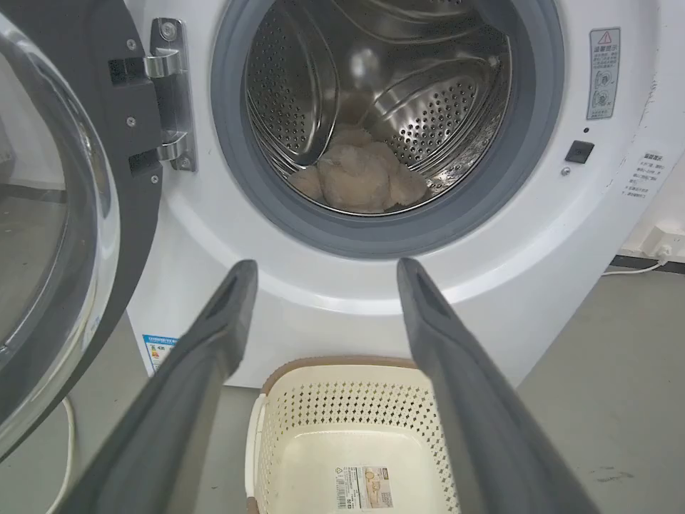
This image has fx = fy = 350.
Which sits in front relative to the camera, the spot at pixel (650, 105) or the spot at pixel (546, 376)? The spot at pixel (650, 105), by the look of it.
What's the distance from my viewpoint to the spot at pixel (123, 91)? Roughly 0.260m from the viewpoint.
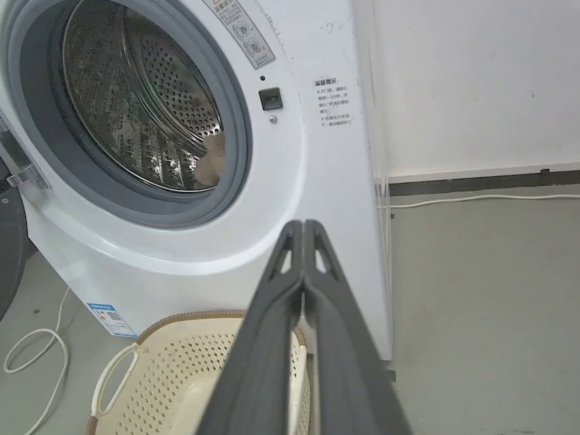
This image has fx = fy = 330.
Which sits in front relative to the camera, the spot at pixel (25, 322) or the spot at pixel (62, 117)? The spot at pixel (62, 117), by the look of it.
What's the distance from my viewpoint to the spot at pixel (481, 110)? Roughly 0.776m from the viewpoint.
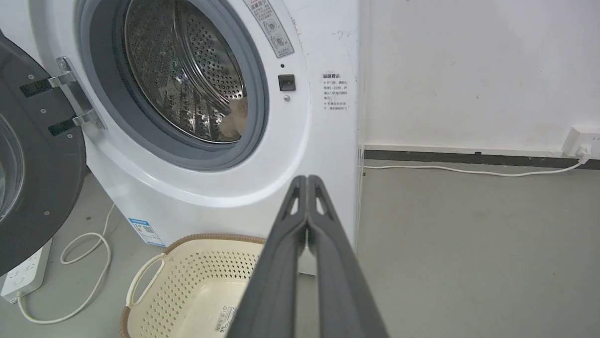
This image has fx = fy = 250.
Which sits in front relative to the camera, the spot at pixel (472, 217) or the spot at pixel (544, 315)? The spot at pixel (544, 315), by the look of it.
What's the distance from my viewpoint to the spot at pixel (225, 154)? Roughly 0.446m from the viewpoint.
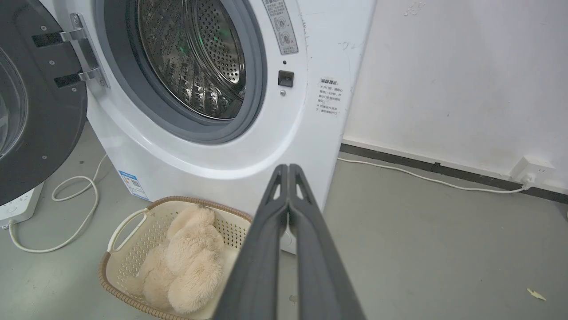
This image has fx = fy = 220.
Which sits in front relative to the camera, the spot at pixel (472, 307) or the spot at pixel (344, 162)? The spot at pixel (472, 307), by the look of it.
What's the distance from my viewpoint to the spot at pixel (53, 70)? Roughly 0.379m from the viewpoint.
